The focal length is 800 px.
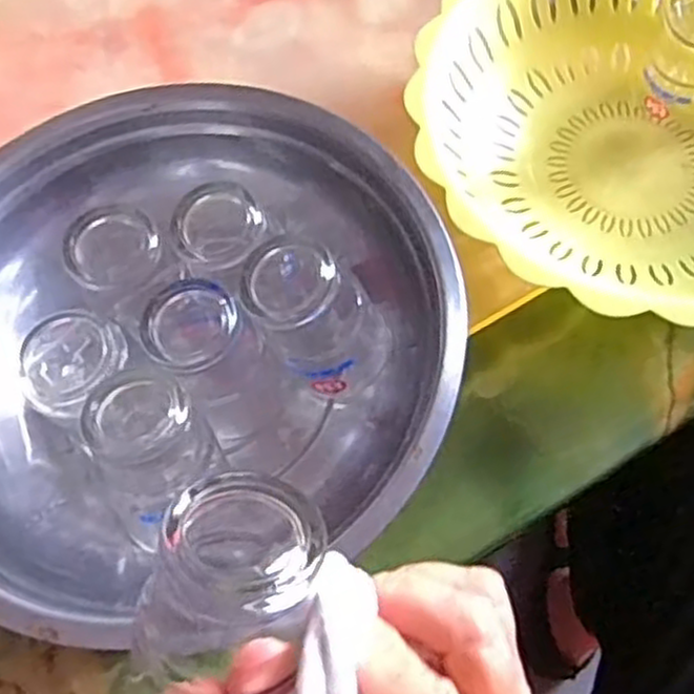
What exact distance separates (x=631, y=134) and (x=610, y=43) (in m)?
0.063

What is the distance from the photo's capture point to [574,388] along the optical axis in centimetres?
40.6

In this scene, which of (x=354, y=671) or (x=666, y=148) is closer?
(x=354, y=671)

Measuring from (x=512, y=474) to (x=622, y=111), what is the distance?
0.230 meters

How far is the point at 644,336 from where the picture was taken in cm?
41.2

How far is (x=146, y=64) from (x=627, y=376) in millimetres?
351

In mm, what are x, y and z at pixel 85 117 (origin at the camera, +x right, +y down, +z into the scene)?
(-132, -118, 417)

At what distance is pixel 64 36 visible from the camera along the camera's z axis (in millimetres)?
526

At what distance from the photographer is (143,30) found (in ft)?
1.721

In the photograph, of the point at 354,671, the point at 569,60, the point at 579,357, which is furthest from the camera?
the point at 569,60

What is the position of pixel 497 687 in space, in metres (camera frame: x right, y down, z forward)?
(0.043, 0.095, 0.225)

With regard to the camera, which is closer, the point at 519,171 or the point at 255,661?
the point at 255,661

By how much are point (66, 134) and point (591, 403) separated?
0.300 m

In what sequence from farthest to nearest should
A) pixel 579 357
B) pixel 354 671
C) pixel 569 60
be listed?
pixel 569 60
pixel 579 357
pixel 354 671

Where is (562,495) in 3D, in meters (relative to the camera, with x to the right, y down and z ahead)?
(0.107, 0.072, 0.390)

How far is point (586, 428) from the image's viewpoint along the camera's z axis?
398 mm

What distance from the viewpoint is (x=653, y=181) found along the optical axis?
44.1 centimetres

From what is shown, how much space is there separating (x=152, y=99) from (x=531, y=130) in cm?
21.3

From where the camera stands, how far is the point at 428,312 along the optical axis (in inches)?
14.98

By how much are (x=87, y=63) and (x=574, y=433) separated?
14.82 inches

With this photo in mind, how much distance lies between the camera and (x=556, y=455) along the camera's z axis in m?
0.395

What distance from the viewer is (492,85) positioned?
453 millimetres

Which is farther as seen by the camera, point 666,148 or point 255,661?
point 666,148
